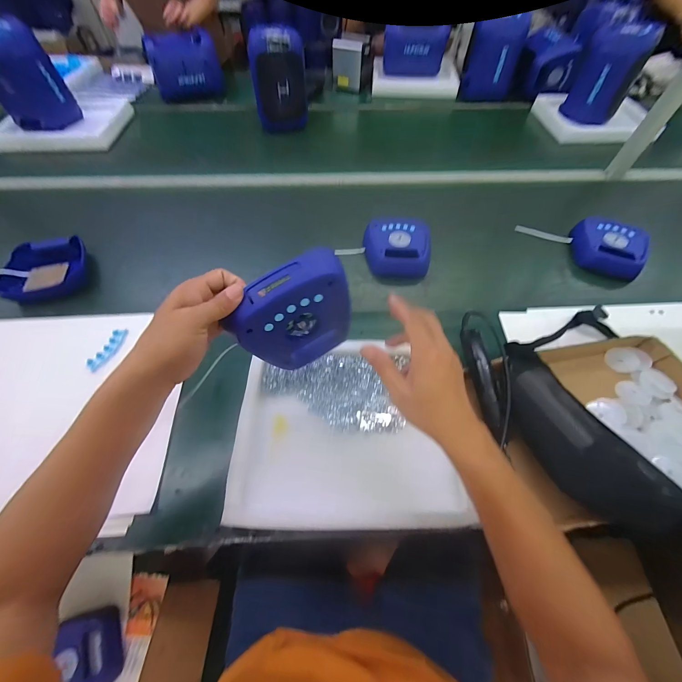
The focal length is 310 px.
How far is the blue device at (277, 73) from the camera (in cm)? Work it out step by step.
Endpoints: (273, 24), (281, 132)
Physical size ≈ 37.2 cm
Size in the image = √((281 - 273)² + (132 - 24)²) = 108 px
Depth = focal length · physical size / size in the image = 310 · 37.2 / 108 = 106.8 cm
